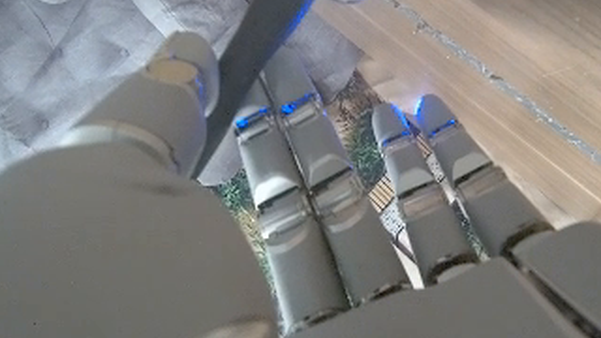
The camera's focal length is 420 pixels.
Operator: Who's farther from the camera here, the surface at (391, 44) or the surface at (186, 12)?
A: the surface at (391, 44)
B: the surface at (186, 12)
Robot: B
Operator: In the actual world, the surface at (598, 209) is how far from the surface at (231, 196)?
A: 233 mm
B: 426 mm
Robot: B
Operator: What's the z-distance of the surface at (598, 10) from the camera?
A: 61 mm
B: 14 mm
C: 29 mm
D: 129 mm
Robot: D
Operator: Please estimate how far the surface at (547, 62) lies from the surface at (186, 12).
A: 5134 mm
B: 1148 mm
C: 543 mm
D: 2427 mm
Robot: C
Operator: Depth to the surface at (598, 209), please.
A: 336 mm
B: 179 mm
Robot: A
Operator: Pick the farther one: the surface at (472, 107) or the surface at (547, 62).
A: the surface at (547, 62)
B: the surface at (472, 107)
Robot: B
